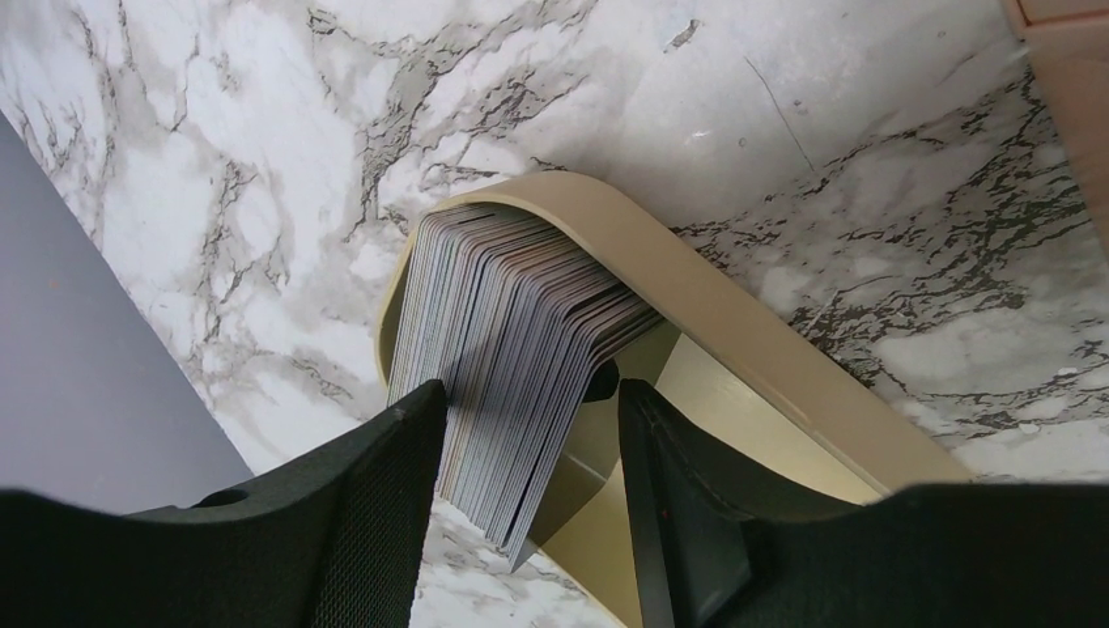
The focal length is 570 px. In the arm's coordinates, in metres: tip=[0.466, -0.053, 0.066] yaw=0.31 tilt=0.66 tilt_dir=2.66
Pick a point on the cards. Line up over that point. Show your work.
Cards: pixel (510, 301)
Going straight down, the gripper lands at: (532, 391)
Offset right in the image ≈ 0.001 m
Offset up in the image ≈ 0.029 m
Image right, in the arm's axes = (cos(yaw), sin(yaw)) = (cos(0.31), sin(0.31)) = (0.952, 0.305)
Image up, in the arm's axes = (-sin(yaw), cos(yaw)) = (-0.305, 0.952)
Move = offset right · image right + offset up · image up = 0.001 · (0.952, 0.305) + 0.029 · (-0.305, 0.952) = (-0.008, 0.028) m
New position = tip + move = (0.466, -0.053) + (-0.008, 0.028) = (0.458, -0.025) m
Distance to move = √((-0.008)² + 0.028²) = 0.029 m
Lined up before moving (within 0.02 m)? 0.029 ≥ 0.02, so no
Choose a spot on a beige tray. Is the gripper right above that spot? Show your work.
Beige tray: pixel (733, 314)
Going straight down, the gripper lands at: (532, 391)
Offset right in the image ≈ 0.044 m
Offset up in the image ≈ 0.022 m
Image right, in the arm's axes = (cos(yaw), sin(yaw)) = (cos(0.31), sin(0.31)) = (0.952, 0.305)
Image up, in the arm's axes = (-sin(yaw), cos(yaw)) = (-0.305, 0.952)
Move = offset right · image right + offset up · image up = 0.044 · (0.952, 0.305) + 0.022 · (-0.305, 0.952) = (0.035, 0.034) m
New position = tip + move = (0.466, -0.053) + (0.035, 0.034) = (0.501, -0.019) m
Distance to move = √(0.035² + 0.034²) = 0.049 m
Lined up (within 0.02 m)? 0.049 ≥ 0.02, so no
